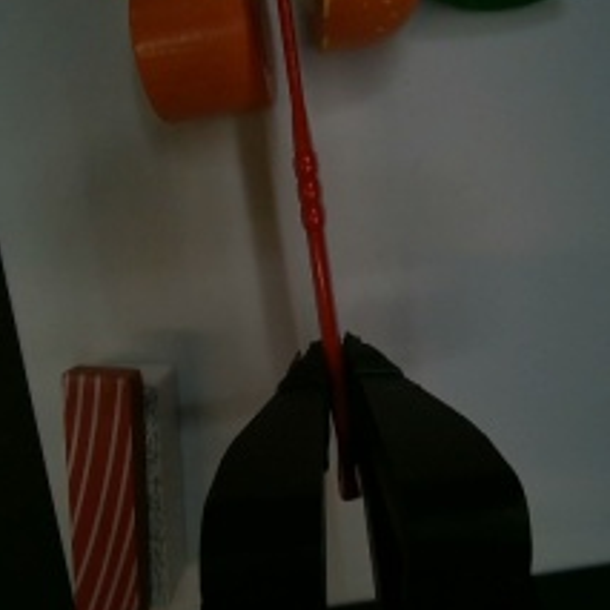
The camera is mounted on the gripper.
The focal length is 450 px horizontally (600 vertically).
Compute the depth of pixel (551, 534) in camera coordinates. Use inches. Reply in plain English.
That's 7.1 inches.
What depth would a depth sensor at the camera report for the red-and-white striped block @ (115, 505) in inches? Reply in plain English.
6.1 inches, roughly.
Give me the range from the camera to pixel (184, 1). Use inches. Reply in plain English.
5.1 inches, roughly.
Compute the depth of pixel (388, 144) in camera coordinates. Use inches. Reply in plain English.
Its depth is about 6.6 inches.
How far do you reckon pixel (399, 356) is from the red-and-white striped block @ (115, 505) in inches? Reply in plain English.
About 4.3 inches.
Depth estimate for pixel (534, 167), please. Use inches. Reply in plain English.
Estimated at 6.5 inches.
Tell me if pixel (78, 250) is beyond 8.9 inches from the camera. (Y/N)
N
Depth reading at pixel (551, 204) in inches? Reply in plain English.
Estimated at 6.6 inches.
